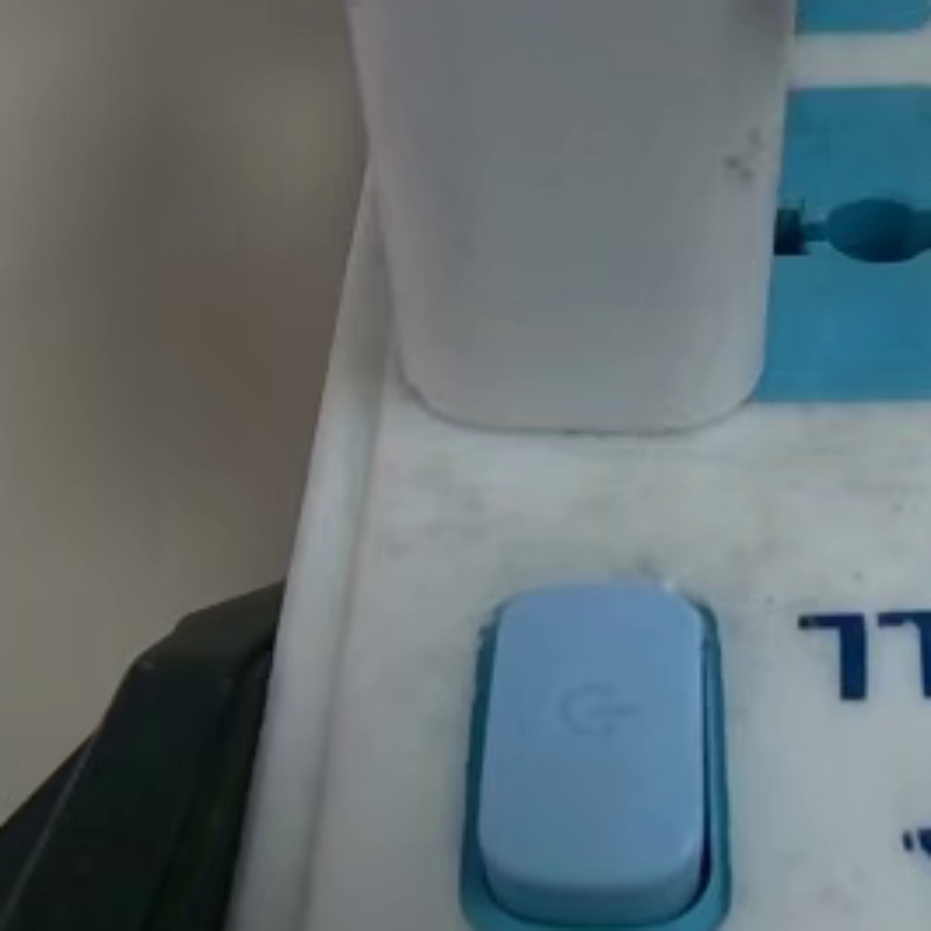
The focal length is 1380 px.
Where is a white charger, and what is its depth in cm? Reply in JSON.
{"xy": [544, 92], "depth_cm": 6.7}
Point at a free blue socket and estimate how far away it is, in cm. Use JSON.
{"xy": [897, 250], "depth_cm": 10.0}
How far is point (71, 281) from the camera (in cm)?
13.2
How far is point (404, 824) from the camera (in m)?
0.07
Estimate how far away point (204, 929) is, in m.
0.07
